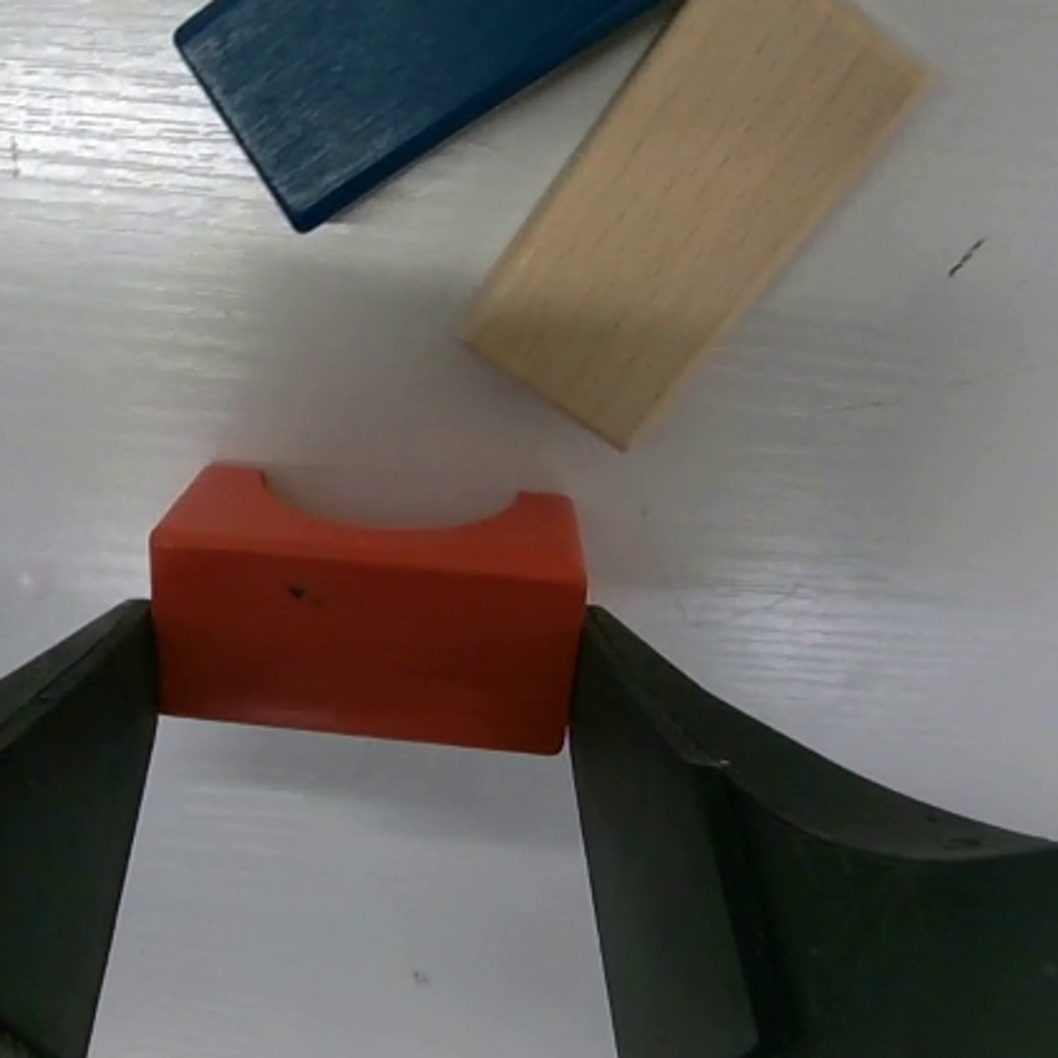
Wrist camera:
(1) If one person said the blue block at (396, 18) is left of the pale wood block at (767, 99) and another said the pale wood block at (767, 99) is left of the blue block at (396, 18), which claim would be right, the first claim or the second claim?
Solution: the first claim
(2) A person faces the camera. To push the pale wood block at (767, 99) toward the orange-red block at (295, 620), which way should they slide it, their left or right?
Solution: right
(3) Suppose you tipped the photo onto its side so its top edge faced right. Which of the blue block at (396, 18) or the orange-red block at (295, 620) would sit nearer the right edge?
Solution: the blue block
